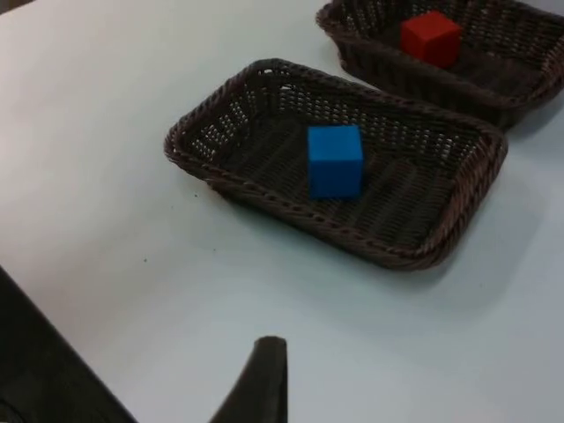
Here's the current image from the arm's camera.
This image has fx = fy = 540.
> Spin the picture a full turn in its own plane. Which side of the red cube near <429, 34> is the small blue cube near <333, 145> on then, left or right?
left
> Which piece, right or left, would the red cube near <429, 34> land in if the picture were sliced top to bottom at a point between the small blue cube near <333, 145> and the red cube near <429, 34>?
right
> A caption banner slides in from one edge of the photo. From which edge, bottom or top, must it come to cover the red cube near <429, 34> before the small blue cube near <333, 145>?
top
